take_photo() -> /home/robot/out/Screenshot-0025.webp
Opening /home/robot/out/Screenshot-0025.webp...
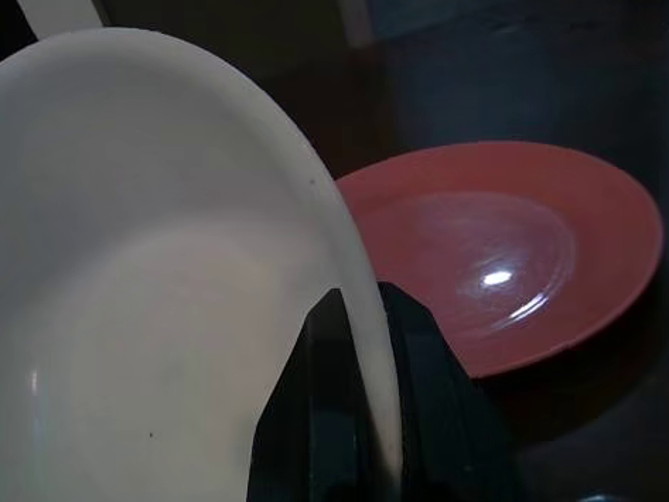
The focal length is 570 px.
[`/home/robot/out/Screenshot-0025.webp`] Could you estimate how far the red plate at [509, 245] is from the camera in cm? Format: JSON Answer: {"result_cm": 31.6}
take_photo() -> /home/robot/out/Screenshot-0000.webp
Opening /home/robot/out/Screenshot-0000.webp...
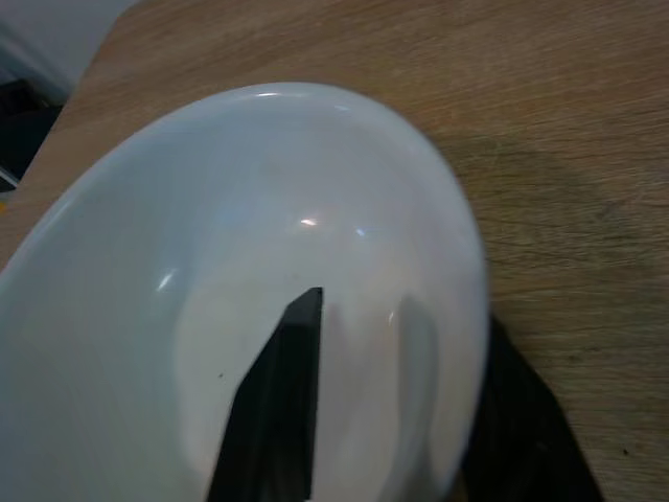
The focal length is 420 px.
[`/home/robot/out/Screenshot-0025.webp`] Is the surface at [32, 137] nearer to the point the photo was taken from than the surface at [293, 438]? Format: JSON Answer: {"result": false}
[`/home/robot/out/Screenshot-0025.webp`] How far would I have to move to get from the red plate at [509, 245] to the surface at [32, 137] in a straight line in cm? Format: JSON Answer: {"result_cm": 25.4}
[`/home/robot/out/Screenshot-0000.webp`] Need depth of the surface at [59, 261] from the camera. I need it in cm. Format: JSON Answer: {"result_cm": 13.3}
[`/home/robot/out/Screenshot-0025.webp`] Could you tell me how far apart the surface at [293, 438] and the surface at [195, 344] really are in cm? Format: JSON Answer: {"result_cm": 6.5}
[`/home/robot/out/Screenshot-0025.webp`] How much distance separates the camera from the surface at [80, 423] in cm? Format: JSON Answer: {"result_cm": 13.9}
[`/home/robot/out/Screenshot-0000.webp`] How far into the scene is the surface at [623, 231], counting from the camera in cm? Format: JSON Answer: {"result_cm": 11.5}
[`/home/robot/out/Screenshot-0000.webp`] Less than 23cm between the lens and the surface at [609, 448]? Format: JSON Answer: {"result": true}
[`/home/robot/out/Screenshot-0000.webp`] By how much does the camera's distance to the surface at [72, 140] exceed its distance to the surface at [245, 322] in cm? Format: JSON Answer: {"result_cm": 14.2}
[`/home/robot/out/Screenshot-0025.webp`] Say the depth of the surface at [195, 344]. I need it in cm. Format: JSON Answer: {"result_cm": 13.0}
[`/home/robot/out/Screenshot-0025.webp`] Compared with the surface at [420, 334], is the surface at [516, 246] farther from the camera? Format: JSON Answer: {"result": true}
